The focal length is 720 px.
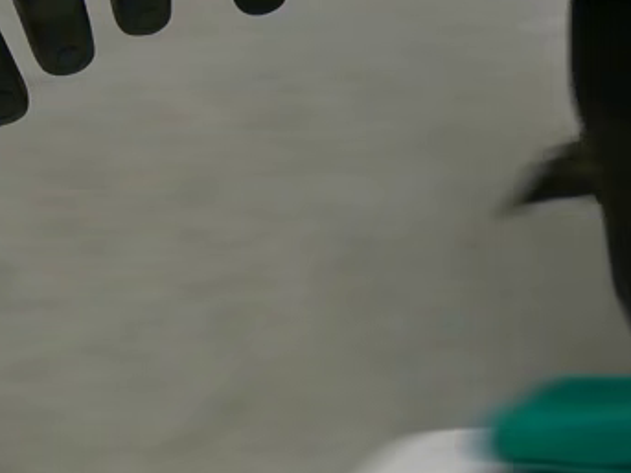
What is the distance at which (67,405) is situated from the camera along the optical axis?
2.187 ft

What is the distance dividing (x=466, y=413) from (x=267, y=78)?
0.577 m

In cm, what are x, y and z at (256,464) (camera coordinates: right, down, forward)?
(-6.7, 26.0, 80.3)

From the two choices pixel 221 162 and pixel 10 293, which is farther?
pixel 221 162

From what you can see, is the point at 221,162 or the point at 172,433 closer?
the point at 172,433

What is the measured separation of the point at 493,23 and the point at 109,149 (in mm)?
983

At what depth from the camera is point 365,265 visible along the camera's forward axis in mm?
1027

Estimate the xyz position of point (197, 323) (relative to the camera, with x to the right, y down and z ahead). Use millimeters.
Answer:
(-132, 97, 799)

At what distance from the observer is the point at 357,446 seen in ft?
3.022

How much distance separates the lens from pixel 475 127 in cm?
134.1

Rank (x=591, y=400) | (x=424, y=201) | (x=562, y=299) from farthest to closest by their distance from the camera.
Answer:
1. (x=562, y=299)
2. (x=424, y=201)
3. (x=591, y=400)

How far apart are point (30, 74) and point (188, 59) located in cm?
21.6

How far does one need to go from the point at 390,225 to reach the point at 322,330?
233 mm

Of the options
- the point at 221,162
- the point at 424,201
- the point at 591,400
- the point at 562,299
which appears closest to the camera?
the point at 591,400

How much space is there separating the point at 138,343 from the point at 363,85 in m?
0.583

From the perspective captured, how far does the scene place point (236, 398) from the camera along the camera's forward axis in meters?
0.808

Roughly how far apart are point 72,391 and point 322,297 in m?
0.373

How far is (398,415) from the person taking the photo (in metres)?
0.991

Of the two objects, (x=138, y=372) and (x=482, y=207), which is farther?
(x=482, y=207)

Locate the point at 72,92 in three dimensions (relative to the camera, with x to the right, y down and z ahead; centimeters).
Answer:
(-25.9, -15.3, 76.8)

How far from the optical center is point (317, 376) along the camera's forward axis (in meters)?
0.905

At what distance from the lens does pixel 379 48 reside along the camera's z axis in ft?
3.915

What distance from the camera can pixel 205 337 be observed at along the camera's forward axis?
0.802m
